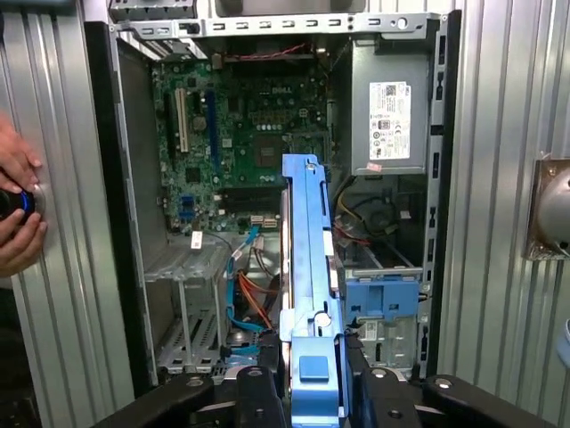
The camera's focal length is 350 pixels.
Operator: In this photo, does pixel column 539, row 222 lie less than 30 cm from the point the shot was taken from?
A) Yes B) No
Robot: B)
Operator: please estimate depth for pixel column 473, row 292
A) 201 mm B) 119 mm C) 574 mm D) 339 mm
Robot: C)
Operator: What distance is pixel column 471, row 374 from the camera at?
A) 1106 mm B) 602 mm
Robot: B)
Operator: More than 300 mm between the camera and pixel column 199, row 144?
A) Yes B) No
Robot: A)
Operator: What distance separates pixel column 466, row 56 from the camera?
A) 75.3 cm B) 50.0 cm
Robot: B)
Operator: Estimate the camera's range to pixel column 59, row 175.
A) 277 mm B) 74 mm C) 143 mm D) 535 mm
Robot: D)
